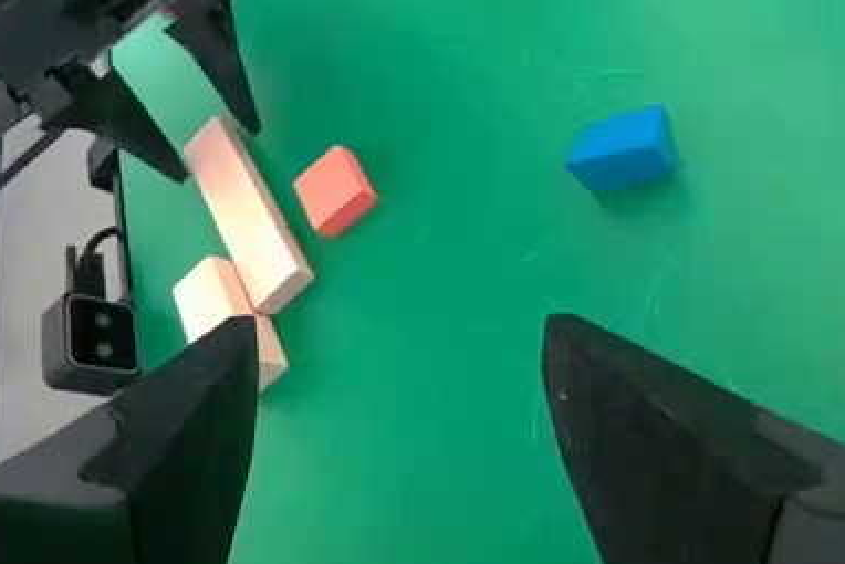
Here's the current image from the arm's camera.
Query: If the gripper fingers can only open to 1 cm, is the red block at (337, 195) too wide to fit between them?
Result: Yes
Query: For a robot that picked up the blue block at (622, 149), which way would it carry it to reach the red block at (337, 195), left or right in the frame?
Result: Left
